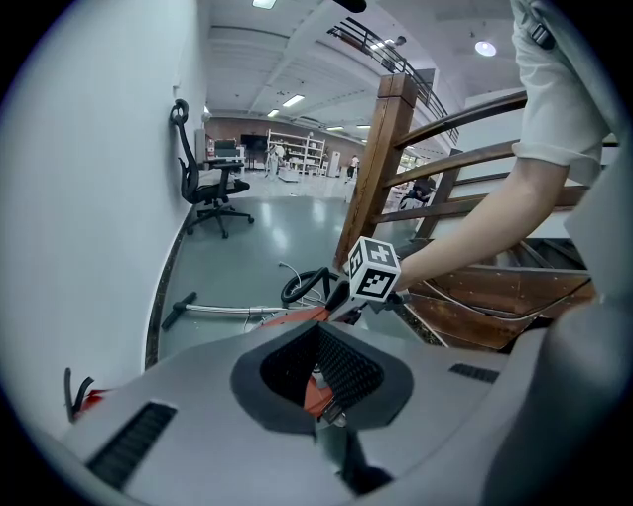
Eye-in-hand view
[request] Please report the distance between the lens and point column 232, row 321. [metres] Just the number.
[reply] 0.684
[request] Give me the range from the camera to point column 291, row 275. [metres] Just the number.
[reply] 1.044
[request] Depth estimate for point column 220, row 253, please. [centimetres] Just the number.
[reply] 108.9
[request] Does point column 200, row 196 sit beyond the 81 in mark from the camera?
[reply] no
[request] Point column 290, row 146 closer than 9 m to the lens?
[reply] yes
